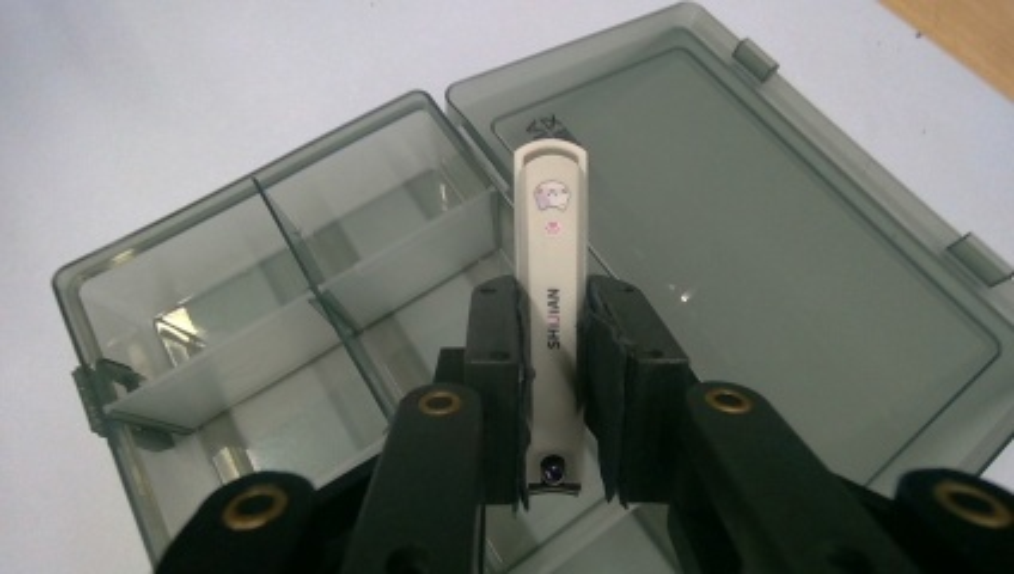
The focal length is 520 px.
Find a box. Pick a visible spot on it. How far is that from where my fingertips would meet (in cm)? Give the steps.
Where the fingertips would meet: pixel (547, 317), depth ≈ 11.2 cm
Box: pixel (780, 304), depth ≈ 19.1 cm
Forward = object depth - fingertip depth = 19.1 - 11.2 = 7.9 cm
Right of the fingertips ≈ 9.3 cm
Down from the fingertips ≈ 0.0 cm
Total distance = √(forward² + right² + down²) = √(7.9² + 9.3² + 0.0²) = 12.2 cm
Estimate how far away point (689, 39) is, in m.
0.231
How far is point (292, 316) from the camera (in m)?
0.155
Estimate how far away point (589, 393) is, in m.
0.089
